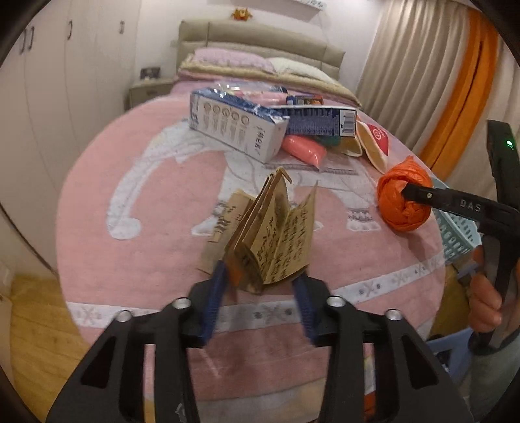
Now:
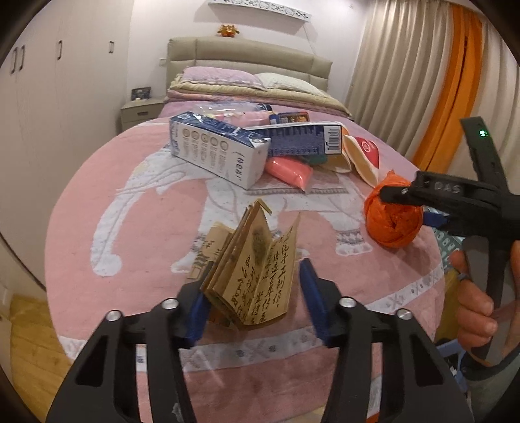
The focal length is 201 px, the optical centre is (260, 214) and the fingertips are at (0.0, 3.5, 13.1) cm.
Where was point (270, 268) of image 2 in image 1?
[289, 231]
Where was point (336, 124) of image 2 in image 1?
[351, 109]
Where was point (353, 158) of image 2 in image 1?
[364, 143]
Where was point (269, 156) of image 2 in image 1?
[286, 133]
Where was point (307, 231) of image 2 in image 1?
[321, 206]
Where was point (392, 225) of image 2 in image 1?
[402, 209]
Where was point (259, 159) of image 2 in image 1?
[279, 135]
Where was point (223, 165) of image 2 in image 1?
[242, 139]
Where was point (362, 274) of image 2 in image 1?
[370, 249]
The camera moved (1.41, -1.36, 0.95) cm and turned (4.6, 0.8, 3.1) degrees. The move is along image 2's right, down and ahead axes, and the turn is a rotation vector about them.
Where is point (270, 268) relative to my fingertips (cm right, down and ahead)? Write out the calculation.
Match in image 1: (289, 231)
Lens distortion: small
Without the rotation = (289, 231) rotated by (-4.6, -0.8, -3.1) degrees = (288, 246)
Shift in y = 246 - 268 = -22 px
Pixels from centre = 246 - 214 = 32 px
Depth = (focal length × move down - pixels from centre × move ahead) / shift = (201 × (-1.36) - 32 × 0.95) / (-22) = (-273.36 - 30.4) / (-22) = -303.76 / (-22) = 13.8 cm
Right of the camera = (x - centre x) × depth / focal length = (270 - 260) × 13.8 / 201 = 0.7 cm
Down from the camera = (y - centre y) × depth / focal length = (268 - 214) × 13.8 / 201 = 3.7 cm
From the fingertips = (right, down, depth) - fingertips = (0.7, 3.7, 13.8) - (0.0, 3.5, 13.1) = (0.7, 0.2, 0.7) cm
If I closed now, would that point be between the fingertips? maybe
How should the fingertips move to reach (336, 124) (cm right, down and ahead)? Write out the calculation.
Match in image 1: (351, 109)
Lens distortion: too large to triangulate
Estimated depth ≈ 20.5 cm
Right of the camera ≈ 8.9 cm
Down from the camera ≈ -10.5 cm
From the fingertips = (right, down, depth) - fingertips = (8.9, -10.5, 20.5) - (0.0, 3.5, 13.1) = (8.9, -14.0, 7.4) cm
If I closed now, would that point be between the fingertips? no
